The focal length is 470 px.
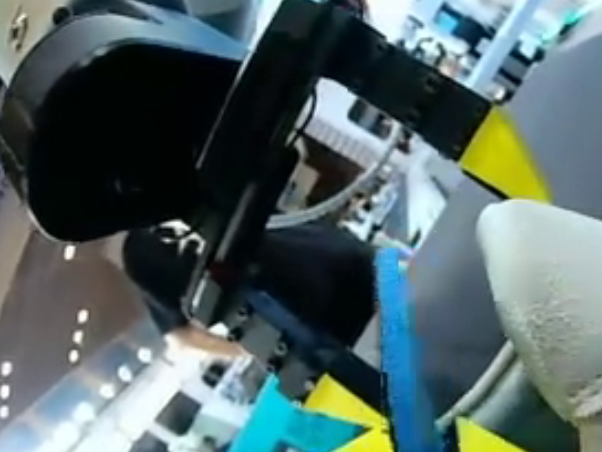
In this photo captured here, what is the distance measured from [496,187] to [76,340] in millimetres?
6863

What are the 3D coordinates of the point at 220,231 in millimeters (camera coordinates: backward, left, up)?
(-178, 31, -2)

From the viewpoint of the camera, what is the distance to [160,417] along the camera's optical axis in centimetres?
541.6

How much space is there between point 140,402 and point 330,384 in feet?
20.63

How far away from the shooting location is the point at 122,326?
6.04m

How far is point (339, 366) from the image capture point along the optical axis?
0.16 metres

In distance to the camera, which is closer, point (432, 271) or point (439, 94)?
point (439, 94)

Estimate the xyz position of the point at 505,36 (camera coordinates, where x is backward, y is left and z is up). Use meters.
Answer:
(-1.910, -0.907, 0.904)

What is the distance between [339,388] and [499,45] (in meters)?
2.20

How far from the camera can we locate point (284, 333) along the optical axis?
0.569 feet

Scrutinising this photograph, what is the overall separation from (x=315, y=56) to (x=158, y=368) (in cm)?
622.1

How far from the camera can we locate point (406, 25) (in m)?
2.77

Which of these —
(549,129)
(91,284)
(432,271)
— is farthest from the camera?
(91,284)

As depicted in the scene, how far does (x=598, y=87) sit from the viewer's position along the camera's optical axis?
411 millimetres

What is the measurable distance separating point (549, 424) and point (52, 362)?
7.01 meters

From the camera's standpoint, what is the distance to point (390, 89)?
13.6cm

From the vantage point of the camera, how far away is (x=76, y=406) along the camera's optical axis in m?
5.59

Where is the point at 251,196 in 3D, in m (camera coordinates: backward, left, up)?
(-0.169, 0.018, 0.011)

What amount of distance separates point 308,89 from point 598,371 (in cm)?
11.8

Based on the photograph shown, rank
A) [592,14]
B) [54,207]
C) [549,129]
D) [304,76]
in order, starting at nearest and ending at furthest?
[54,207] < [304,76] < [549,129] < [592,14]

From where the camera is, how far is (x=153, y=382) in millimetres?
5697

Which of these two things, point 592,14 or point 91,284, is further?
point 91,284
